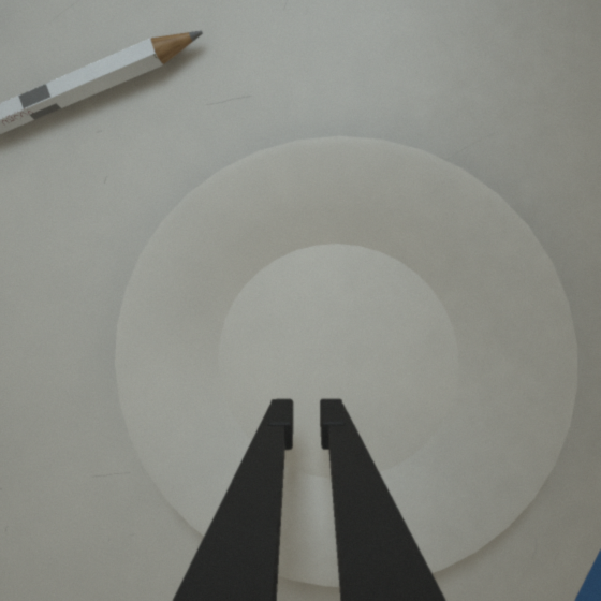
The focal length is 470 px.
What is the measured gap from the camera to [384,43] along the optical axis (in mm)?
166

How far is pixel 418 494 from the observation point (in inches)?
6.82

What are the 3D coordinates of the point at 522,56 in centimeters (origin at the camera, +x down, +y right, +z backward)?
(-8.4, 7.6, -16.1)

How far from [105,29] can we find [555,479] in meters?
0.238

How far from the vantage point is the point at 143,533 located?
0.199m

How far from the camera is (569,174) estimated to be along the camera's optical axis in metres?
0.164

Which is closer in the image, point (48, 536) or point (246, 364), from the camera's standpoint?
point (246, 364)

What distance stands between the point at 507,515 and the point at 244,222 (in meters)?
0.137

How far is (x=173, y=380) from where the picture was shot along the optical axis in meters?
0.178

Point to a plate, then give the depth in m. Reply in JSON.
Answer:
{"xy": [361, 323], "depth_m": 0.174}

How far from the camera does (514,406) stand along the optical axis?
0.163 meters

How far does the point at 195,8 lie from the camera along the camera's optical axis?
17.2 cm

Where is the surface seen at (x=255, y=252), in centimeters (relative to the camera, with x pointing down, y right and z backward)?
(-1.8, -1.6, -17.3)

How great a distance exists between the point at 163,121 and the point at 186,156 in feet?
0.050

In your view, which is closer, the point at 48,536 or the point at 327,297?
the point at 327,297

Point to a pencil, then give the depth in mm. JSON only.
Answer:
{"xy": [92, 78], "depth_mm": 170}

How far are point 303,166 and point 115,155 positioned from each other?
77 mm

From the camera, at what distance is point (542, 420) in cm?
15.9
